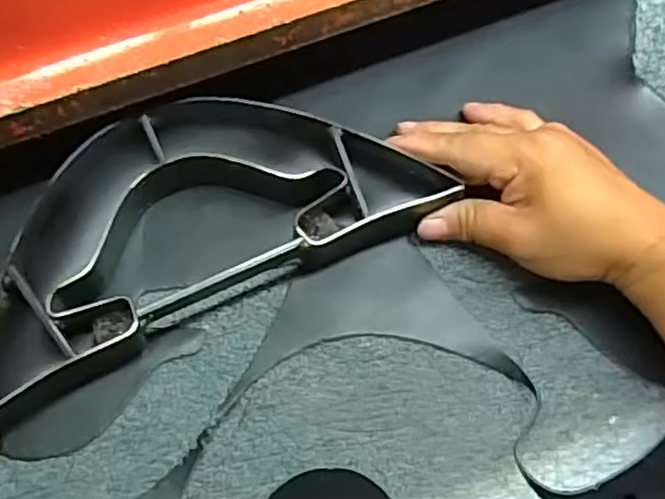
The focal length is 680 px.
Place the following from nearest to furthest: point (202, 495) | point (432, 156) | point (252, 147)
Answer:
point (202, 495)
point (432, 156)
point (252, 147)

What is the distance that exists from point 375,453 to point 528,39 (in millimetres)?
288

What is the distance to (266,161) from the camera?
39.4 centimetres

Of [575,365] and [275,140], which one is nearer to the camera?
[575,365]

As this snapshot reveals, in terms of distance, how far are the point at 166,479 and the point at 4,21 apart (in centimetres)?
23.3

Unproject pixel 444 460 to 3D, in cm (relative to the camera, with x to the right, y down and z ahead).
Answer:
(5.6, 10.5, 34.2)

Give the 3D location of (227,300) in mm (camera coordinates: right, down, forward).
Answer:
(-58, 28, 373)

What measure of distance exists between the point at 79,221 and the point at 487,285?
0.745 ft

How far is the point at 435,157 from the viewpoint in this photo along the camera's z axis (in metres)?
0.36

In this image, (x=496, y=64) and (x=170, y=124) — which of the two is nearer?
(x=170, y=124)

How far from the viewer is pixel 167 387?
0.35 meters

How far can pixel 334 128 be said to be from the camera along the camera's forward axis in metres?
0.38

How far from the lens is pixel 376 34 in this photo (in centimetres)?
44.1

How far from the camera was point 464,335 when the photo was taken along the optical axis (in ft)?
1.21

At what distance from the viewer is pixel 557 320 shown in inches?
14.84

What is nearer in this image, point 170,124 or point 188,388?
point 188,388

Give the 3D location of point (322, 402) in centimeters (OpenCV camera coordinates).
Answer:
(-0.5, 7.8, 35.0)

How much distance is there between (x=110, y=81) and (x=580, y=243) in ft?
0.81

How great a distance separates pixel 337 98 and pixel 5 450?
27.3 centimetres

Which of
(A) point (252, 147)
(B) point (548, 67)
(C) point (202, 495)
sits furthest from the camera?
(B) point (548, 67)

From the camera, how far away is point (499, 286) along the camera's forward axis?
38.4 centimetres

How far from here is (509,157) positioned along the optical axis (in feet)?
1.14

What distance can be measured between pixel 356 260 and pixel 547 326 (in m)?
0.11
